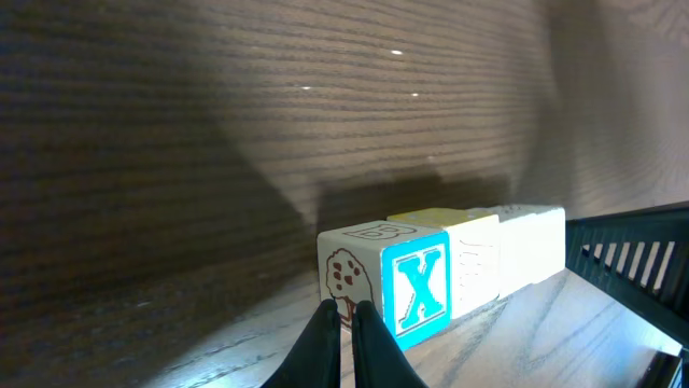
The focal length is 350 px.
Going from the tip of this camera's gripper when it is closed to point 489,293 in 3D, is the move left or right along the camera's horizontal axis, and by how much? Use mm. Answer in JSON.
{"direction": "right", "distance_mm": 51}

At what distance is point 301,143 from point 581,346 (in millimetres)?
290

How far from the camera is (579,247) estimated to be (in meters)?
0.167

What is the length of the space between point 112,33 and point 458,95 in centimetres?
13.1

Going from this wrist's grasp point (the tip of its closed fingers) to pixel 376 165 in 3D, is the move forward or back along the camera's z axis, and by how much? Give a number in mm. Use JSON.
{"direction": "forward", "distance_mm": 34}

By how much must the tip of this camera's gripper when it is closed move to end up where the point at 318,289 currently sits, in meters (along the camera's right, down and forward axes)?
(-0.009, -0.003, 0.020)

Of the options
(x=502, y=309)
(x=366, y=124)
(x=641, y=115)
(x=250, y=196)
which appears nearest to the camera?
(x=250, y=196)

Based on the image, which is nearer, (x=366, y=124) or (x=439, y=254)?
(x=439, y=254)

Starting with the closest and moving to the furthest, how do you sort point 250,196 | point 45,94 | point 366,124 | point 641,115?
1. point 45,94
2. point 250,196
3. point 366,124
4. point 641,115

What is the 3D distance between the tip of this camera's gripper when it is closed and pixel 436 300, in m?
0.029

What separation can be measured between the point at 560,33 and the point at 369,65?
17.2 cm

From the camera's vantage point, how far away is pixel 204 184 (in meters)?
0.092

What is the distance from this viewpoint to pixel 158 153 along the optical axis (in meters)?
0.085

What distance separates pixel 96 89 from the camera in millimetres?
76

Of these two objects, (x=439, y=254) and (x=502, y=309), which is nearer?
(x=439, y=254)

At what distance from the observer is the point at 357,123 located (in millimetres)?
123

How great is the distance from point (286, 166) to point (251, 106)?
20 millimetres

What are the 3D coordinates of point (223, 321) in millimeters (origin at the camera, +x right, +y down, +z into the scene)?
(-34, 35, 96)

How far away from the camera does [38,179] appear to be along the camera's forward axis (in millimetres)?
71

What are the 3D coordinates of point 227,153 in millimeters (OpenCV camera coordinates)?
(-33, -11, 95)

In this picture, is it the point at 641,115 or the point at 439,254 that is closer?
the point at 439,254

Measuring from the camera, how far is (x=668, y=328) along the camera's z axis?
14.9 cm

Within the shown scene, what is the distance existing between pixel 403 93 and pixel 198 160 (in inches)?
3.21

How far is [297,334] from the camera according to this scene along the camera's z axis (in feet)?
0.365

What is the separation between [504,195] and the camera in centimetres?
18.7

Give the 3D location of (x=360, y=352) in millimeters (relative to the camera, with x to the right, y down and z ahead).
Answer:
(3, 31, 69)

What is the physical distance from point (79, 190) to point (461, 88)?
147mm
